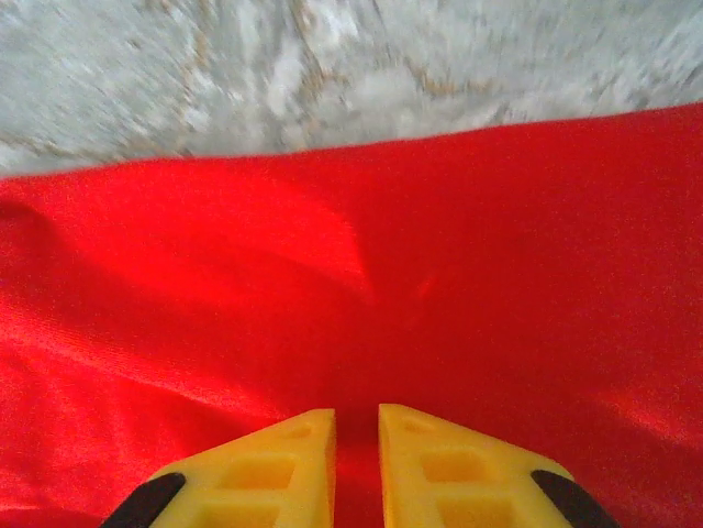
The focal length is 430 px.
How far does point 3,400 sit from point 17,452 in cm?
1.6

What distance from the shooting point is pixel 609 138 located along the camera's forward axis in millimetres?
83

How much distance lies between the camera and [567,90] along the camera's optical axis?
0.281ft

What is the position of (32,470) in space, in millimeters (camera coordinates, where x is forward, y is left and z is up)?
(125, 94, -60)

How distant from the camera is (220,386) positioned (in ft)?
0.346

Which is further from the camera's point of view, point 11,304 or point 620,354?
point 11,304

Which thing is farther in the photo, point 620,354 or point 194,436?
point 194,436

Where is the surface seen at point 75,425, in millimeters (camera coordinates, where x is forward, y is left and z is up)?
(122, 80, -46)

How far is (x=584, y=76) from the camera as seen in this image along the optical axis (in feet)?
0.277

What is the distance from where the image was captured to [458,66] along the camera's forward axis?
0.299ft

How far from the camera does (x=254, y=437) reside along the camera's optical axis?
0.249 feet

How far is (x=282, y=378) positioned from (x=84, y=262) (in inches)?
2.58

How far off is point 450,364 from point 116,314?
0.087 m

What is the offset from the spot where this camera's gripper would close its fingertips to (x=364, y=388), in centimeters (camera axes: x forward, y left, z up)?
(0.3, -0.1, 0.7)

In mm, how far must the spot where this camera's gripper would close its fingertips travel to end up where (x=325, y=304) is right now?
28

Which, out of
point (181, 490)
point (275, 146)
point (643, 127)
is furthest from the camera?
point (275, 146)

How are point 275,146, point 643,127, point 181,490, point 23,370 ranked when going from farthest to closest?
point 23,370, point 275,146, point 643,127, point 181,490

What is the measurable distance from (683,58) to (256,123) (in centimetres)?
9.0

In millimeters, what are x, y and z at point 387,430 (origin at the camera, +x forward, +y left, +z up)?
(79, -6, -31)

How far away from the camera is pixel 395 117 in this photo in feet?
0.314

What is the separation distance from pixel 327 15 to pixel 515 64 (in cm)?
4.4

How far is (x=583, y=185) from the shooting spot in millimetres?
84

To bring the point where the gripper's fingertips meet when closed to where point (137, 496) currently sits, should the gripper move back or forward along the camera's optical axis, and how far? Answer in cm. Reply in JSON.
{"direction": "back", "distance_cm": 3.5}

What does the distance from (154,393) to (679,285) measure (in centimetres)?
12.3

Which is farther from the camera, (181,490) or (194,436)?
(194,436)

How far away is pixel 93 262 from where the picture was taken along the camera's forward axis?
0.381ft

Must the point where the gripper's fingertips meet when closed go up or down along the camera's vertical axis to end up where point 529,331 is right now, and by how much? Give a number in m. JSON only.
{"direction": "up", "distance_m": 0.022}
